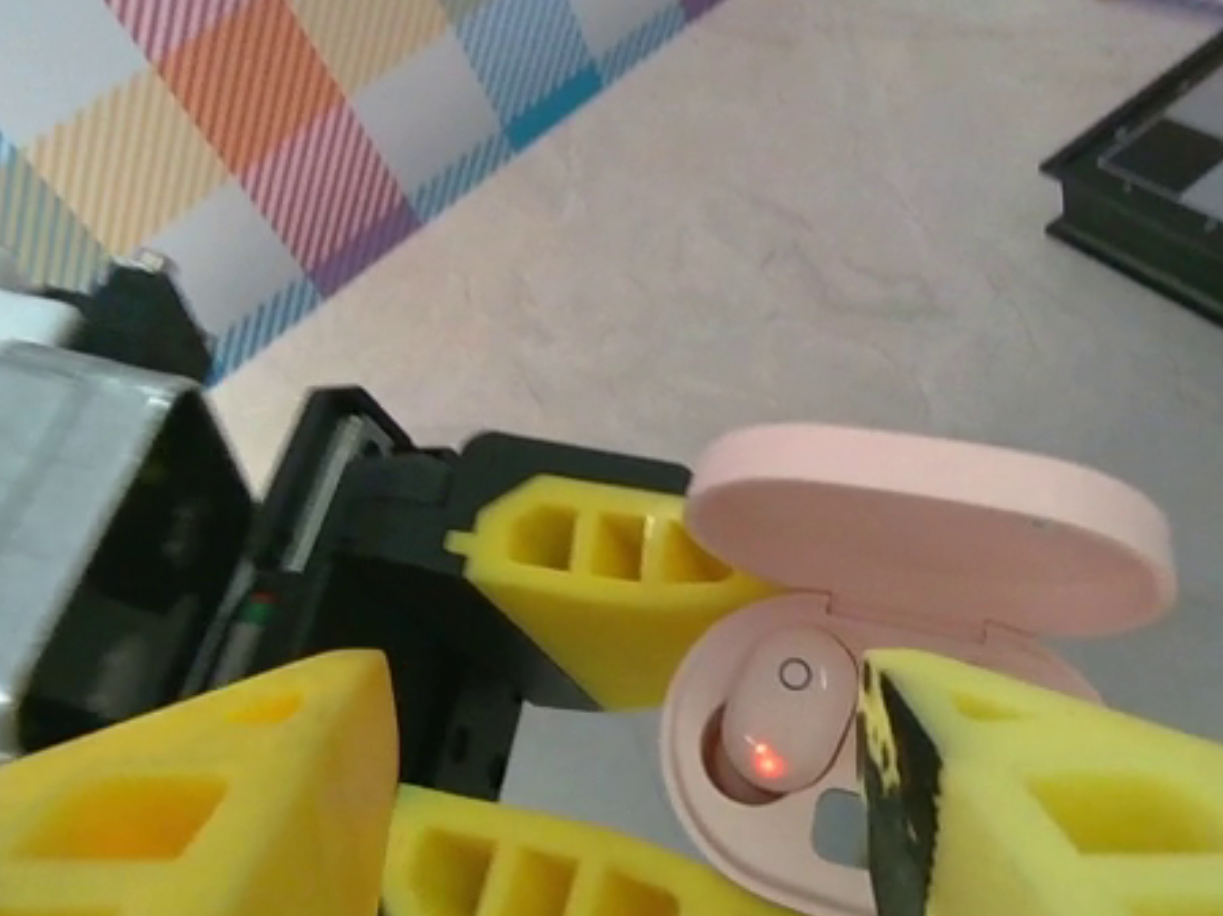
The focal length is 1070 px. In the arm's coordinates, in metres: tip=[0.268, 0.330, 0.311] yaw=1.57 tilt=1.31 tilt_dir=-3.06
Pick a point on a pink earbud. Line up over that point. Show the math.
Pink earbud: pixel (792, 699)
Where the gripper would land: (759, 906)
Error right in the image ≈ 0.007 m
Error up in the image ≈ 0.022 m
Image right, in the arm's axes = (cos(yaw), sin(yaw)) = (cos(1.57), sin(1.57)) = (0.001, 1.000)
Image up, in the arm's axes = (-sin(yaw), cos(yaw)) = (-1.000, 0.001)
Move = error right × image right + error up × image up = 0.007 × (0.001, 1.000) + 0.022 × (-1.000, 0.001) = (-0.022, 0.007) m
New position = tip + move = (0.268, 0.330) + (-0.022, 0.007) = (0.246, 0.337) m
Length of the move = √((-0.022)² + 0.007²) = 0.023 m
Lined up to begin with (within 0.02 m)? 0.023 ≥ 0.02, so no
